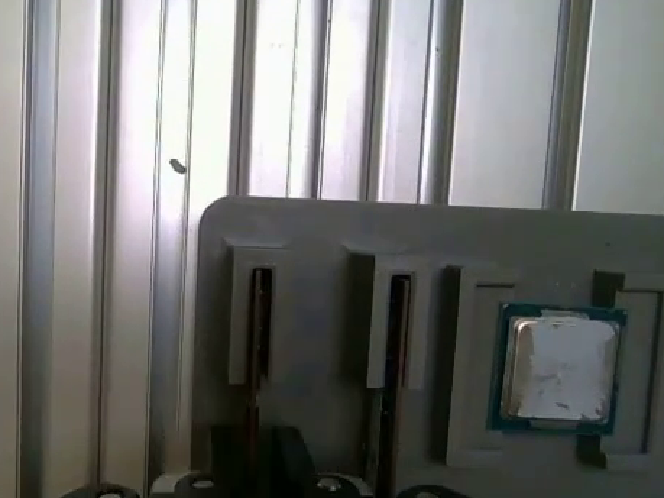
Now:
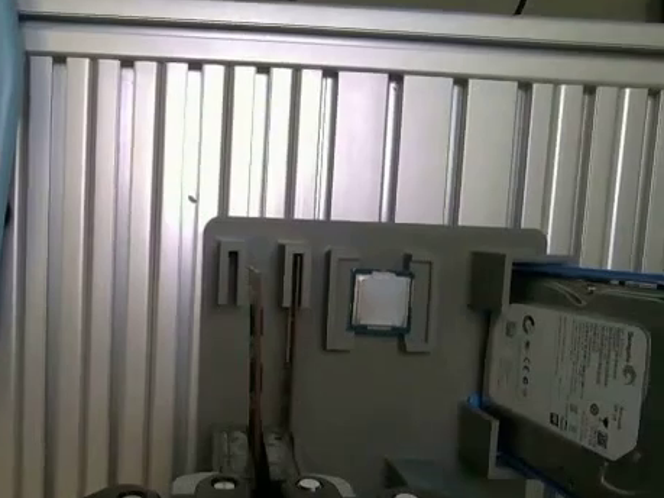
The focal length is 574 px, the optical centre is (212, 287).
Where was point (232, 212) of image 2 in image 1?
[255, 188]
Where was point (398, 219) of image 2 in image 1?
[582, 201]
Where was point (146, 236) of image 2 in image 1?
[87, 235]
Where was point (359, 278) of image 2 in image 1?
[517, 324]
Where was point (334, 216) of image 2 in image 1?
[456, 196]
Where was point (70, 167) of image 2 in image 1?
out of view
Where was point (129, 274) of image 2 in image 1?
[53, 309]
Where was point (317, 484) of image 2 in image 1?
on the gripper
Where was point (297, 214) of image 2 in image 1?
[384, 192]
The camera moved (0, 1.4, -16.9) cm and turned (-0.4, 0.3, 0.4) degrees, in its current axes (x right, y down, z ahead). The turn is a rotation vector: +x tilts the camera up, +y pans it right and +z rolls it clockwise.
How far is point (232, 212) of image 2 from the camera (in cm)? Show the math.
In image 1: (255, 188)
Lens distortion: small
With the camera's turn undone = (255, 188) rotated by (0.4, -0.3, -0.4) degrees = (251, 184)
Disparity in y = 184 - 212 = -28 px
Pixels from centre = 184 - 287 = -103 px
Depth = (focal length * move down - pixels from centre * move ahead) / disparity = (574 * 1.4 - (-103) * (-16.9)) / (-28) = (803.6 - 1740.7) / (-28) = -937.1 / (-28) = 33.5 cm
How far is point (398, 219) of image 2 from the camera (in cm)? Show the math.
In image 1: (582, 201)
Lens distortion: small
With the camera's turn undone = (582, 201) rotated by (0.4, -0.3, -0.4) degrees = (578, 195)
Disparity in x = 578 - 398 = 180 px
Pixels from centre = 578 - 212 = 366 px
Depth = (focal length * move right - pixels from centre * move ahead) / disparity = (574 * 0 - 366 * (-16.9)) / 180 = (0 - (-6185.4)) / 180 = 6185.4 / 180 = 34.4 cm
